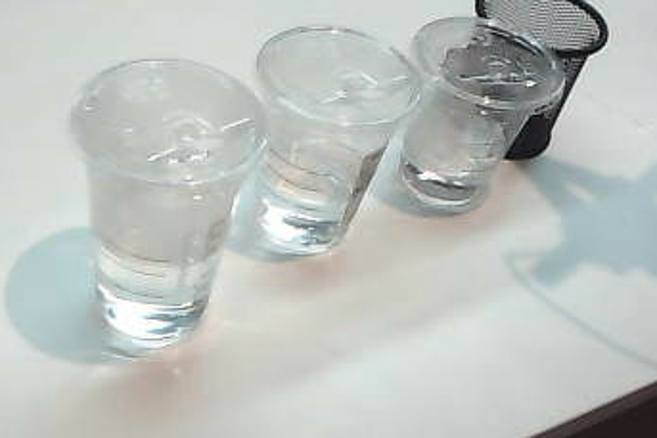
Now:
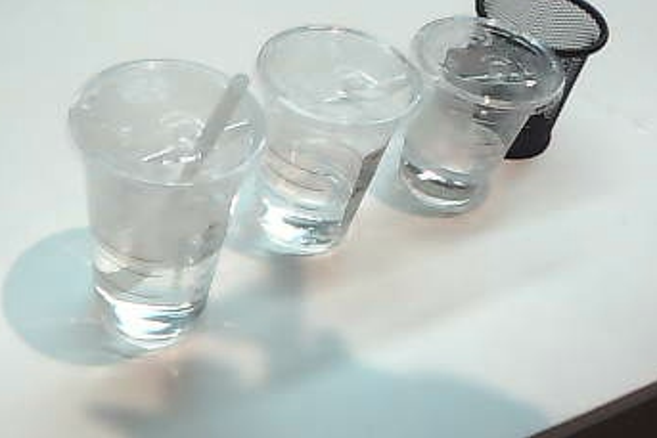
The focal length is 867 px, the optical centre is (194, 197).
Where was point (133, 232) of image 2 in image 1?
[135, 231]
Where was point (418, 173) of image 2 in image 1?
[418, 173]
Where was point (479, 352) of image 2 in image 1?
[480, 352]
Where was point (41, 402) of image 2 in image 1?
[42, 402]
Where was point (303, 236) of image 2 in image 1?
[303, 236]
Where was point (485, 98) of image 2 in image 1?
[485, 98]
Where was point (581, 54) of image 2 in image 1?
[581, 54]
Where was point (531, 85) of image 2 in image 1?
[531, 85]
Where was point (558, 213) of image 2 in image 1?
[558, 213]
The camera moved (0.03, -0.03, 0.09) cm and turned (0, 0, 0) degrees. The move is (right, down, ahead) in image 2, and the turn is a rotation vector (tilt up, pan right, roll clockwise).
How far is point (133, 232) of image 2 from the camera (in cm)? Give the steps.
In image 1: (135, 231)
Lens distortion: small
With the camera's turn undone = (135, 231) rotated by (0, 0, 0) degrees = (135, 231)
Parallax in x = 135 - 133 = 2 px, too small to triangulate
Depth by eye ~ 42.4 cm
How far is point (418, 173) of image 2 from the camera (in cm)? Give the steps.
In image 1: (418, 173)
Lens distortion: small
With the camera's turn undone = (418, 173) rotated by (0, 0, 0) degrees = (418, 173)
Parallax in x = 418 - 418 = 0 px, too small to triangulate
Depth by eye ~ 59.7 cm
